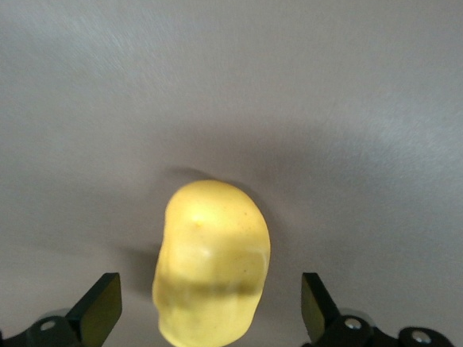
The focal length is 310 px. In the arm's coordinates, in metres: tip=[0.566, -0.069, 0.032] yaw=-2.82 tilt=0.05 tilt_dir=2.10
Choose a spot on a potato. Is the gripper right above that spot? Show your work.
Potato: pixel (210, 266)
Where the gripper would land: (211, 293)
Offset right in the image ~ 0.001 m
Offset up in the image ~ 0.025 m
Image right, in the arm's axes = (cos(yaw), sin(yaw)) = (cos(-2.82), sin(-2.82)) = (-0.949, -0.316)
Image up, in the arm's axes = (-sin(yaw), cos(yaw)) = (0.316, -0.949)
Move = offset right * image right + offset up * image up = 0.001 * (-0.949, -0.316) + 0.025 * (0.316, -0.949) = (0.007, -0.024) m
Goal = tip + move = (0.566, -0.069) + (0.007, -0.024) = (0.573, -0.093) m
Distance to move = sqrt(0.007**2 + (-0.024)**2) = 0.025 m
Lined up (within 0.02 m)? 0.025 >= 0.02, so no
